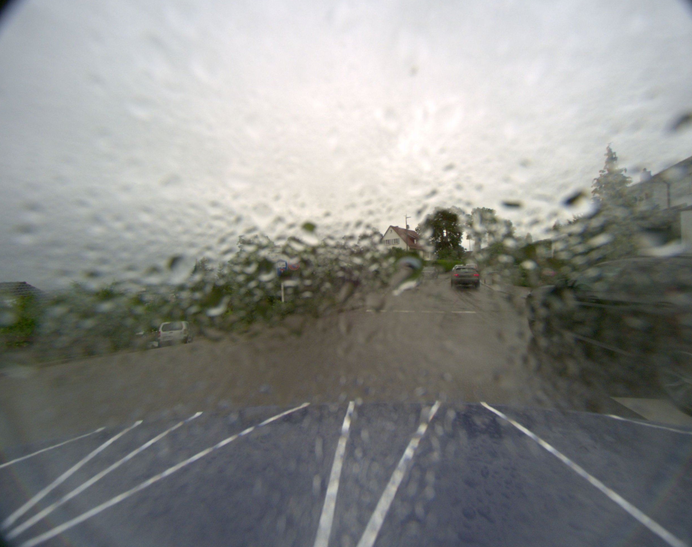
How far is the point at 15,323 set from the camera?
933 cm

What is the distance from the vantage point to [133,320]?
17.1 metres

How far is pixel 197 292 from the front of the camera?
62.0 metres

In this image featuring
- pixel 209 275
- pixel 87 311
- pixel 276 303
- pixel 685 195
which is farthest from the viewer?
pixel 209 275

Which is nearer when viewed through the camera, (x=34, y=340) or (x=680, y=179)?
(x=34, y=340)

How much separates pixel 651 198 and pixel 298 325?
27388 mm

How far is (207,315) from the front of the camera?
59066 mm

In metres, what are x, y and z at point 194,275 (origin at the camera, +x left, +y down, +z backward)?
(35.36, 0.49, -60.75)

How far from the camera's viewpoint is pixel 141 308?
1741 cm

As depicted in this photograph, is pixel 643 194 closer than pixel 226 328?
Yes

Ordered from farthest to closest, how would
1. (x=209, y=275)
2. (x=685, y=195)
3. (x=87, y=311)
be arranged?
(x=209, y=275), (x=685, y=195), (x=87, y=311)

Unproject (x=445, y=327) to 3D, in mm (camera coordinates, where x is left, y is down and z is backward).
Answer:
(-2838, 1521, -7158)

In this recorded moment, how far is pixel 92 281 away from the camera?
15520 millimetres

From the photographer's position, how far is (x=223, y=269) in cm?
6577

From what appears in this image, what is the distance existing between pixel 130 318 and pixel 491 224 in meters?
83.9

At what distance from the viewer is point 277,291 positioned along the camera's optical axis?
1002cm

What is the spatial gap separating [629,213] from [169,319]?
37.7 metres

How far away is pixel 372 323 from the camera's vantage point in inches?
311

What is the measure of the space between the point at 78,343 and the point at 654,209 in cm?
3350

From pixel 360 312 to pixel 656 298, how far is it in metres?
7.76

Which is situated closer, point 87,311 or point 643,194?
point 87,311

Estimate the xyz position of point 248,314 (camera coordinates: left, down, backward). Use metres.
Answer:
(3.76, 1.58, -10.03)

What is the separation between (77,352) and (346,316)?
1331cm
